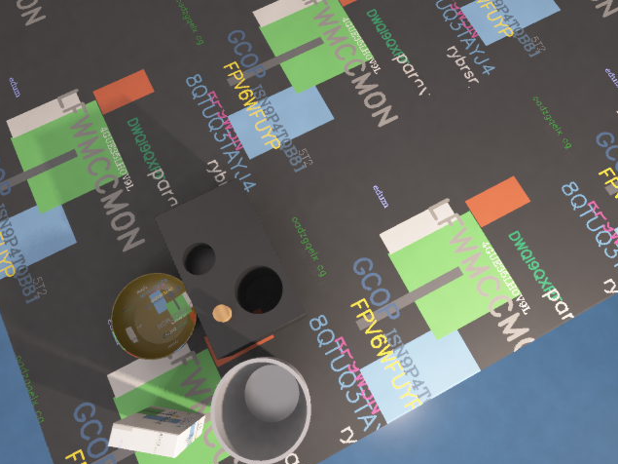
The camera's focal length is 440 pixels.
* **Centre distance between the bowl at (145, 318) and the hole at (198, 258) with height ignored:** 0.072 m
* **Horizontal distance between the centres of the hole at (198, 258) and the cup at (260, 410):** 0.137 m
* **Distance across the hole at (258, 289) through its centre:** 0.043 m
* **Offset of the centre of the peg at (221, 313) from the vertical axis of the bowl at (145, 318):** 0.078 m
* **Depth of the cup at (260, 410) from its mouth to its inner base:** 0.099 m
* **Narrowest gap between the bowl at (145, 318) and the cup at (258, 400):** 0.061 m
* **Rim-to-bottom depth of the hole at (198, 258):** 0.026 m
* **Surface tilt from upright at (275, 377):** 90°
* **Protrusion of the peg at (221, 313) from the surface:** 0.011 m
